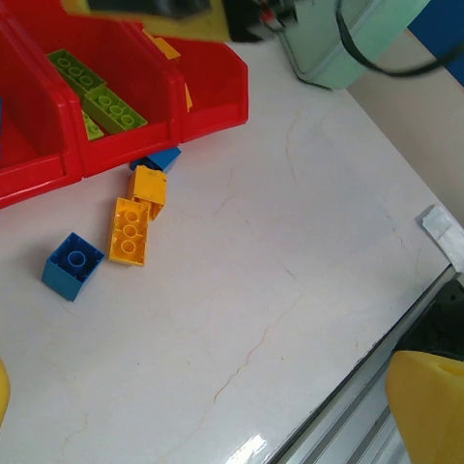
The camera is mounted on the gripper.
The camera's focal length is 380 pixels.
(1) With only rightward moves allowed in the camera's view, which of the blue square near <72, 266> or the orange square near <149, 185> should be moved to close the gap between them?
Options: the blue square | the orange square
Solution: the blue square
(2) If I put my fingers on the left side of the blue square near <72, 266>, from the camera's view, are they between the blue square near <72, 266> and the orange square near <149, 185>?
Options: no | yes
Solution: no
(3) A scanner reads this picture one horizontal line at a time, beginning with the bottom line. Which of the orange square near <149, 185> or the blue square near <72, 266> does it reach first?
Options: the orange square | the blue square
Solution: the blue square
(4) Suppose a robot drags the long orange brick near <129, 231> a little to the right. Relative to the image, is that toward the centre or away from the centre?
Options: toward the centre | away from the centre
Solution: toward the centre
